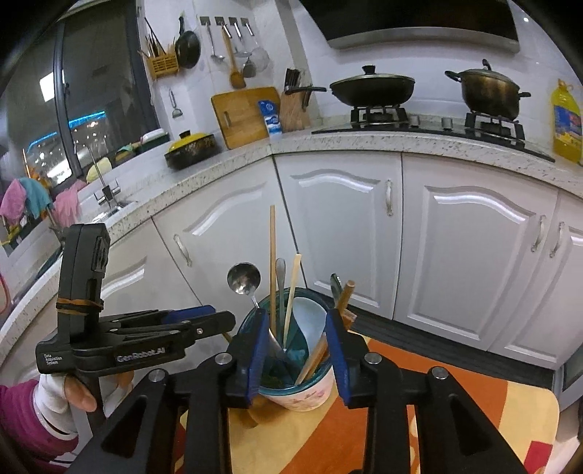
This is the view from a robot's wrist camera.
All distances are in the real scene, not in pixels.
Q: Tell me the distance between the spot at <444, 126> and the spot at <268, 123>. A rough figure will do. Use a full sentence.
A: From the spot at <444, 126> to the spot at <268, 123> it is 0.78 meters.
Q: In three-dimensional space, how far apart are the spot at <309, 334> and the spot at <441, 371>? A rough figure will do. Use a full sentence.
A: The distance of the spot at <309, 334> from the spot at <441, 371> is about 0.21 meters.
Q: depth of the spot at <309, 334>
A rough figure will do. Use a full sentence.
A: The estimated depth of the spot at <309, 334> from the camera is 0.26 meters.
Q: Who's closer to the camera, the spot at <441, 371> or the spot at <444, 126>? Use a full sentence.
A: When the spot at <441, 371> and the spot at <444, 126> are compared by distance to the camera, the closer is the spot at <441, 371>.
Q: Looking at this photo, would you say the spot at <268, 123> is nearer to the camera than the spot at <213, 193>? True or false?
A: false
